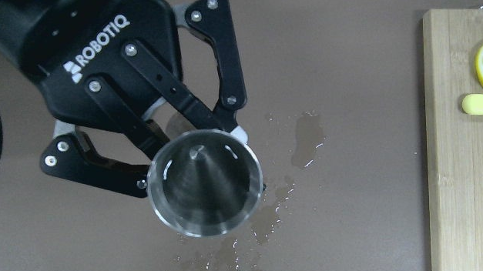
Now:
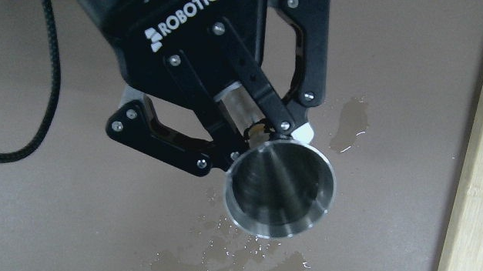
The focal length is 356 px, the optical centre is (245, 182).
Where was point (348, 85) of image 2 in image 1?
[297, 102]
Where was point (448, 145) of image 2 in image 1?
[408, 142]
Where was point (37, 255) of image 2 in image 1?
out of view
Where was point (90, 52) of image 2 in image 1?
[42, 114]
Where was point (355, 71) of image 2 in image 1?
[301, 88]
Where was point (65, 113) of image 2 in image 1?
[24, 176]
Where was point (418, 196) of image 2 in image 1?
[392, 197]
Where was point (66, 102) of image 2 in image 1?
[23, 165]
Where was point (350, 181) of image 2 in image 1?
[320, 194]
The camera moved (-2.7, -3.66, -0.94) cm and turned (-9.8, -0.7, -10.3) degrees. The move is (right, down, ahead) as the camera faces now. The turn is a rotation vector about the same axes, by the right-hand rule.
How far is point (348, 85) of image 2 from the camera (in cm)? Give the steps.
In image 1: (297, 102)
Lens distortion: small
With the camera's turn undone = (297, 102) rotated by (9.8, 0.7, 10.3) degrees = (324, 47)
Parallax in y = 47 - 85 = -38 px
Pixels from centre = 47 - 182 = -135 px
Depth = (focal length * move down - pixels from centre * move ahead) / parallax = (356 * (-3.66) - (-135) * (-0.94)) / (-38) = (-1302.96 - 126.9) / (-38) = -1429.86 / (-38) = 37.6 cm
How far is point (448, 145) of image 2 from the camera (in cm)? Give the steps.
In image 1: (408, 142)
Lens distortion: small
With the camera's turn undone = (408, 142) rotated by (9.8, 0.7, 10.3) degrees = (428, 110)
Parallax in y = 110 - 145 = -35 px
Pixels from centre = 110 - 182 = -72 px
Depth = (focal length * move down - pixels from centre * move ahead) / parallax = (356 * (-3.66) - (-72) * (-0.94)) / (-35) = (-1302.96 - 67.68) / (-35) = -1370.64 / (-35) = 39.2 cm
